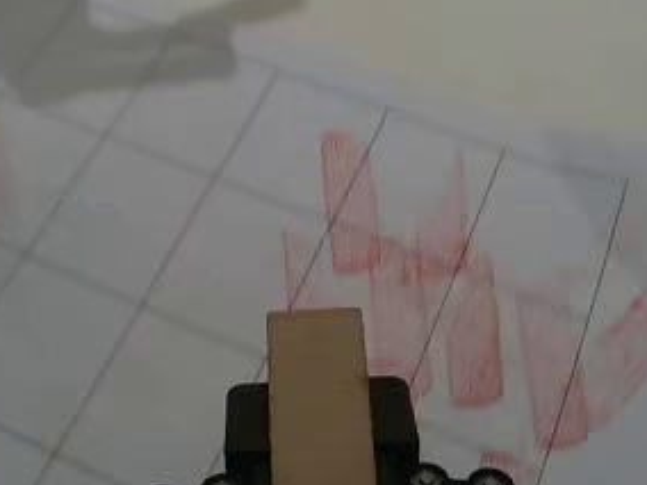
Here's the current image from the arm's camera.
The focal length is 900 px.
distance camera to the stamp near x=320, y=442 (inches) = 6.2
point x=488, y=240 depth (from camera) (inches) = 9.2
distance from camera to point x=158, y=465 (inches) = 8.1
